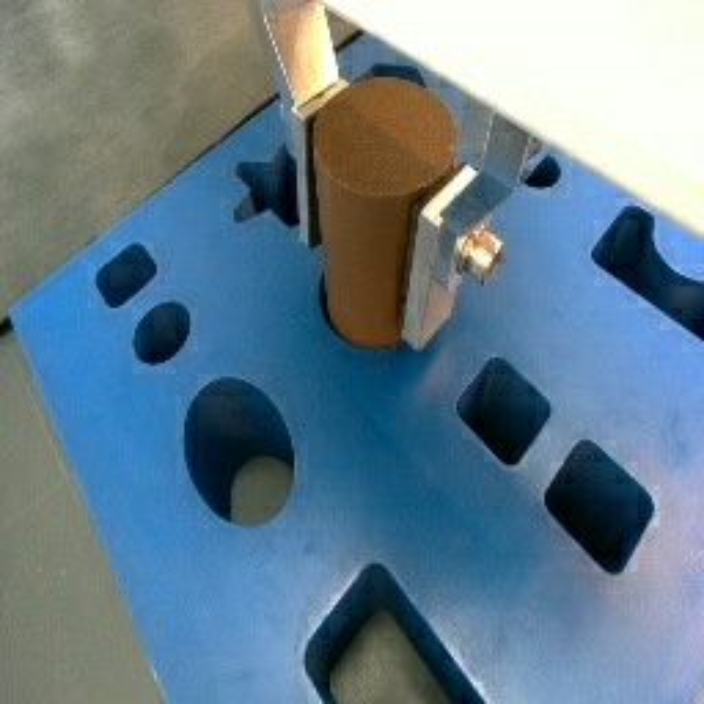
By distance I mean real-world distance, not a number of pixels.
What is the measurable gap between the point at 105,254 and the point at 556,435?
0.19 meters

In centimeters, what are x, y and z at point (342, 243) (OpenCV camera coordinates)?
(0.0, -2.6, 13.2)

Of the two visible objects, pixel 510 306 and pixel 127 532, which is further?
pixel 510 306

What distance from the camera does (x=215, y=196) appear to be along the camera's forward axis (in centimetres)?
20.2

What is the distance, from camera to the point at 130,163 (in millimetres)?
283

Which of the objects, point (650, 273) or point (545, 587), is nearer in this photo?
point (545, 587)

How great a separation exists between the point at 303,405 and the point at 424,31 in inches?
3.71

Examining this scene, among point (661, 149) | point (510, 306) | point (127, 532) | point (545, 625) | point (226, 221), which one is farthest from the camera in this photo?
point (226, 221)

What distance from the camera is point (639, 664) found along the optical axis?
0.11m

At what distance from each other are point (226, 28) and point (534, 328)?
0.902 ft

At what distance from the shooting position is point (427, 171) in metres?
0.12

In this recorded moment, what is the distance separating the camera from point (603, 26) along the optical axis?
0.209 ft

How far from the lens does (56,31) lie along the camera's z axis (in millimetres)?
260

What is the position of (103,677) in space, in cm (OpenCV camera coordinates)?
(-9.1, 9.2, 16.1)

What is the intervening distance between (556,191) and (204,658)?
18.2 centimetres

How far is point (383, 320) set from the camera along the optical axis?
14.7cm

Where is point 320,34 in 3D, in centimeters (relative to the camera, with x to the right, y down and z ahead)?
(-0.7, -7.5, 13.4)

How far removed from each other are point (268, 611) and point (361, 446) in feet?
0.15

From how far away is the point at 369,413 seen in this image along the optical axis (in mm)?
144

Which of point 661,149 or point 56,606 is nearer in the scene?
point 661,149

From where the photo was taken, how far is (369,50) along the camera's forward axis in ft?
0.78

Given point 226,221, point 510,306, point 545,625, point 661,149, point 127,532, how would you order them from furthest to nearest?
point 226,221 > point 510,306 > point 127,532 > point 545,625 > point 661,149

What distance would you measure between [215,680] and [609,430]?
0.417 feet
